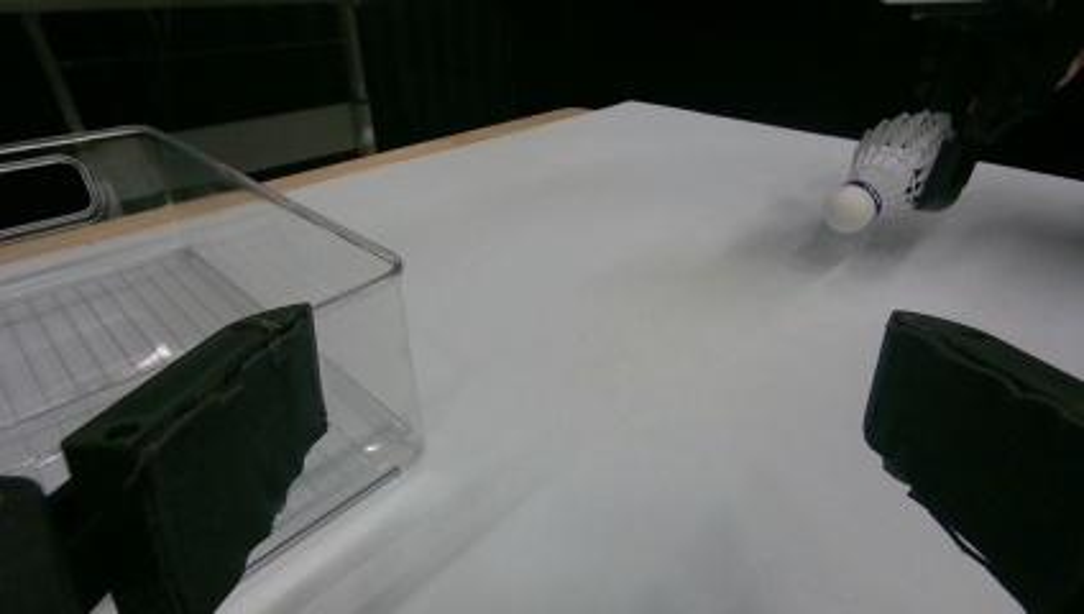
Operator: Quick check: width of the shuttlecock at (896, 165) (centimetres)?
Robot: It measures about 4.2cm.
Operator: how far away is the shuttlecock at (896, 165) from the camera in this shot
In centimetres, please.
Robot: The depth is 30.9cm.
